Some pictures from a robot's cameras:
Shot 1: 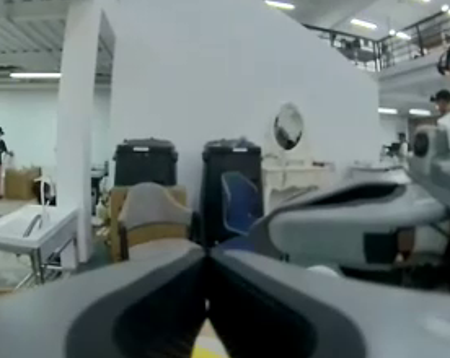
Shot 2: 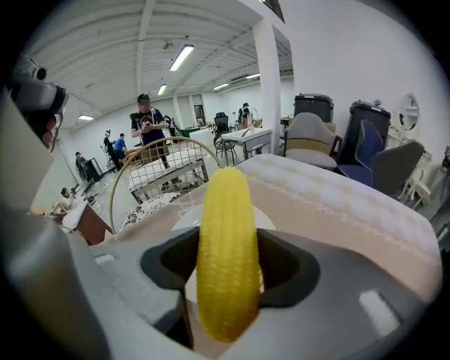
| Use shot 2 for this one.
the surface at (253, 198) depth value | 0.20 m |
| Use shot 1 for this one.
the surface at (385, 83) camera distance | 4.94 m |
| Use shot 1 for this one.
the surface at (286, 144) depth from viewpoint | 3.22 m |
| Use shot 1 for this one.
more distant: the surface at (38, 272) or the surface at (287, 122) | the surface at (287, 122) |
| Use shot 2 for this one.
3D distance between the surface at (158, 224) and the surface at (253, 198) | 0.18 m |
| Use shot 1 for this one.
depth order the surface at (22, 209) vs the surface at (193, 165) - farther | the surface at (193, 165) |
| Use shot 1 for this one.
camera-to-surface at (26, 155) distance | 4.18 m |
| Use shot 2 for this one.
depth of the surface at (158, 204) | 0.44 m |
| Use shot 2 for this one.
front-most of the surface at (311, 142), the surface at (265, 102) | the surface at (311, 142) |
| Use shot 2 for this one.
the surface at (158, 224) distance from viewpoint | 0.16 m |
